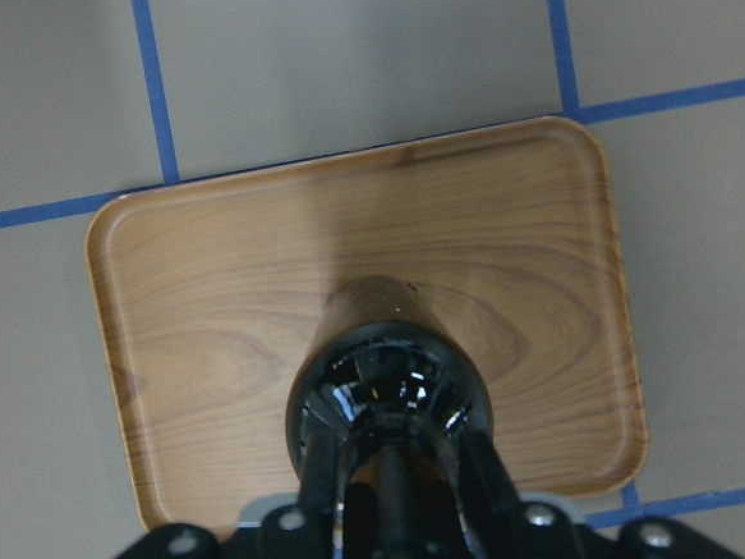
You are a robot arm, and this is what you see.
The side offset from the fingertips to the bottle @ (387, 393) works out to 2 mm to the left.
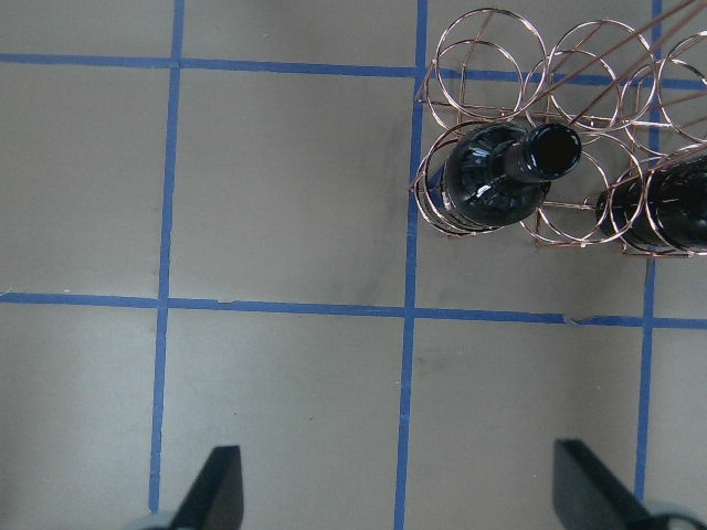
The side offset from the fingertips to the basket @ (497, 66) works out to 127 mm to the right.
